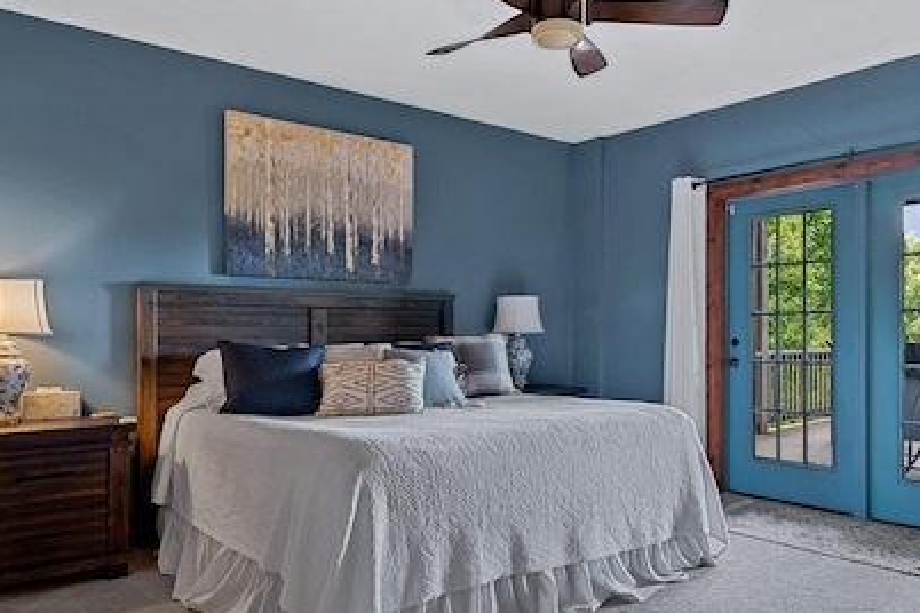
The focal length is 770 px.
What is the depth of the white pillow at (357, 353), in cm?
396.4
